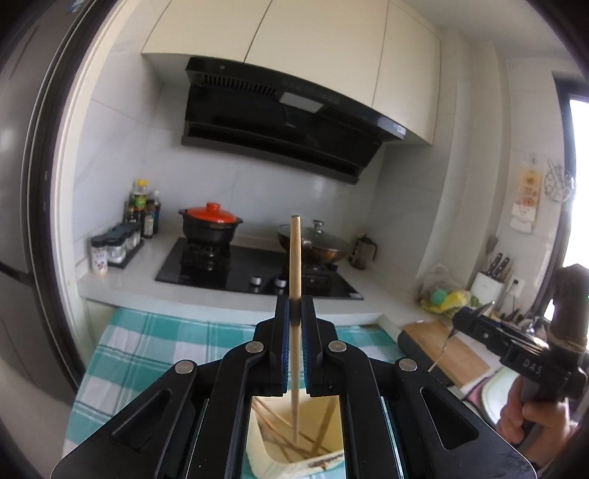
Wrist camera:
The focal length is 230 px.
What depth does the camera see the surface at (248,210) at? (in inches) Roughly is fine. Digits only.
44

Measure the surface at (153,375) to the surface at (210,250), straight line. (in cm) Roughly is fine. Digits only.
51

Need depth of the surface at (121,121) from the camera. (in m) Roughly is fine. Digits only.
0.53

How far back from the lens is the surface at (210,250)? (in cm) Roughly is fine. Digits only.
80

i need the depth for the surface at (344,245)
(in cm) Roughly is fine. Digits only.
92

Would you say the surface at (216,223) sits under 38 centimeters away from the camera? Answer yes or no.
No

